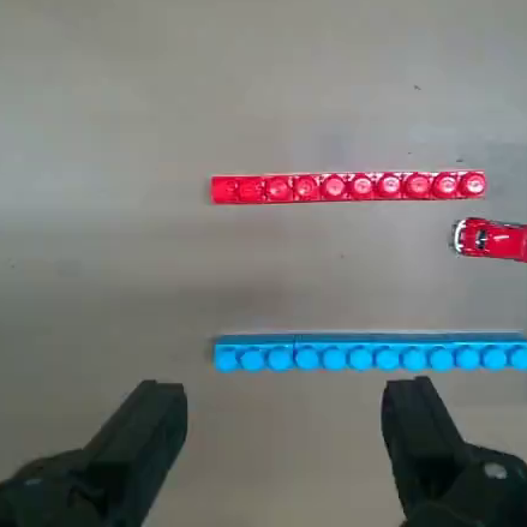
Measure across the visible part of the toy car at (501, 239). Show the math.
Actual size ≈ 4.1 cm
Endpoints: (499, 257), (503, 223)
Size in the image = √((503 - 499)² + (257 - 223)²) = 34 px
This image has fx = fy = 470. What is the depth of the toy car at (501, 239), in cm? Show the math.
Depth = focal length × actual size / size in the image = 470 × 4.1 / 34 = 56.7 cm
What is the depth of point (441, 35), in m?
0.542
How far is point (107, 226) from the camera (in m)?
0.574
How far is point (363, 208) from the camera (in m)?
0.568
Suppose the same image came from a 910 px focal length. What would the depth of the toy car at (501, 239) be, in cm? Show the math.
Depth = focal length × actual size / size in the image = 910 × 4.1 / 34 = 109.7 cm
